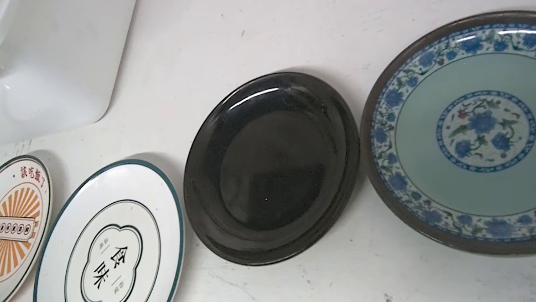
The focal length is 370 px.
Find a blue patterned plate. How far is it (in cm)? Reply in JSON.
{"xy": [515, 117], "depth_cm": 23.1}
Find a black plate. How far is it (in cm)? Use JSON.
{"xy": [271, 165], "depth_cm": 30.0}
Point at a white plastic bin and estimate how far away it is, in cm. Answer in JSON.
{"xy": [32, 82], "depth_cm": 35.0}
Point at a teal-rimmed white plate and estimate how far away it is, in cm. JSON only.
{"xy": [109, 262], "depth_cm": 34.3}
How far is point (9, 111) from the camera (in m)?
0.377
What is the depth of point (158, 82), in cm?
41.6
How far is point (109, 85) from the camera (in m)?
0.434
